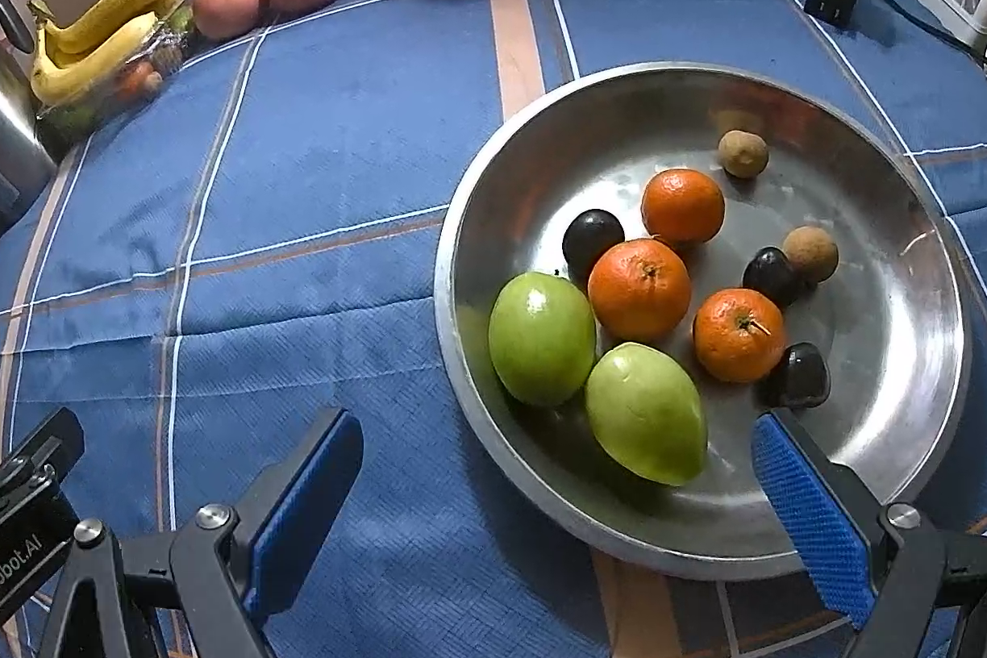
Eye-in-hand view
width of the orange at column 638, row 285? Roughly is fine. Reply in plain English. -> It's about 38 millimetres across.
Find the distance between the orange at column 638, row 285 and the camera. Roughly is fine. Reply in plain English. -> It's about 174 millimetres away.
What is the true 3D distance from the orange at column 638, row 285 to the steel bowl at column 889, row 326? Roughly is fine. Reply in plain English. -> Roughly 129 millimetres.
